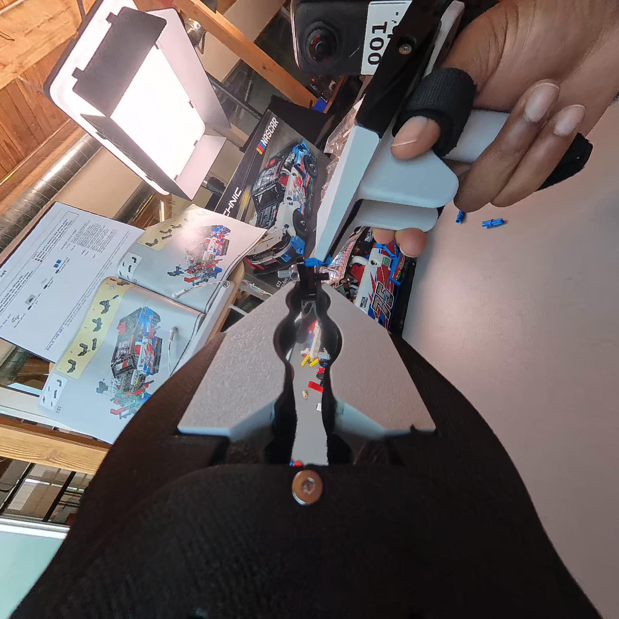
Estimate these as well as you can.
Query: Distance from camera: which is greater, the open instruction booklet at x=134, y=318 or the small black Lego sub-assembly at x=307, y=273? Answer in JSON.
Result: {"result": "open instruction booklet"}
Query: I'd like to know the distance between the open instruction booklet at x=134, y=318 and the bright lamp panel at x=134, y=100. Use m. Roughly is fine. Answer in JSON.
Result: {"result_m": 0.38}
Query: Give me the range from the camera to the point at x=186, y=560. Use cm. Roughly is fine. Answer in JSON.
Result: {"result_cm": 4}
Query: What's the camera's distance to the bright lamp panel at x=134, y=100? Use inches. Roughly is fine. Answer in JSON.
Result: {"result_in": 18}
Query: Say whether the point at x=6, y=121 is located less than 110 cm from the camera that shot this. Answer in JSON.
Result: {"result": false}
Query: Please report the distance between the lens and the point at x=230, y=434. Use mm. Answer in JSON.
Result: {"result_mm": 63}
